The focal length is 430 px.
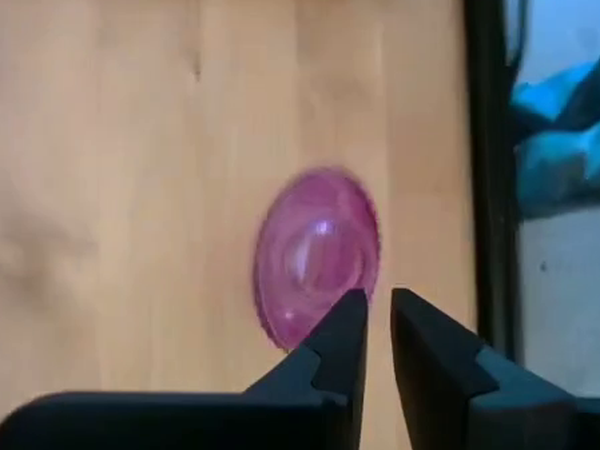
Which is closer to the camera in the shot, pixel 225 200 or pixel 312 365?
pixel 312 365

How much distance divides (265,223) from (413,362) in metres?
0.146

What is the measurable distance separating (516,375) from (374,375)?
0.174 meters

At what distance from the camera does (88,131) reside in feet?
0.680

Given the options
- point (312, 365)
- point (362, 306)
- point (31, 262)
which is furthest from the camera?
point (31, 262)

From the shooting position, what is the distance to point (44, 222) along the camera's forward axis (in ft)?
0.666

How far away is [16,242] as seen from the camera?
201mm

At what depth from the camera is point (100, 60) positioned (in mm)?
209

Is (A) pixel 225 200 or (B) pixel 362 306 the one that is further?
(A) pixel 225 200

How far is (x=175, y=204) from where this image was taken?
21.3 cm

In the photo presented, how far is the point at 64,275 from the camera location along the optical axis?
0.204 meters

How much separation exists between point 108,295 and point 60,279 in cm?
2.2

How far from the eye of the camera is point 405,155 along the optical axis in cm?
23.2

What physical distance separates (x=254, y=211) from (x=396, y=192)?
0.076 meters

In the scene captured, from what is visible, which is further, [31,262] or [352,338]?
[31,262]

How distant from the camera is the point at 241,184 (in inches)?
8.57

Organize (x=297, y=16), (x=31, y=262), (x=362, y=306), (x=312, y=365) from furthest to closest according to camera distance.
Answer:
(x=297, y=16), (x=31, y=262), (x=362, y=306), (x=312, y=365)

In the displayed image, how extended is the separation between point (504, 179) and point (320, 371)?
0.210m

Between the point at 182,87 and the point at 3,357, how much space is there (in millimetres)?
146

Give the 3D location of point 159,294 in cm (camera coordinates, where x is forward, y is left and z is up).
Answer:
(21.0, 6.6, -3.3)

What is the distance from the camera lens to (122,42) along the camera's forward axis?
0.211 m

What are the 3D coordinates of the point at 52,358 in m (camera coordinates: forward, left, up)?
(0.202, 0.111, -0.060)

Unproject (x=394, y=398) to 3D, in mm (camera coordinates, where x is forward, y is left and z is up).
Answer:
(227, -51, -93)
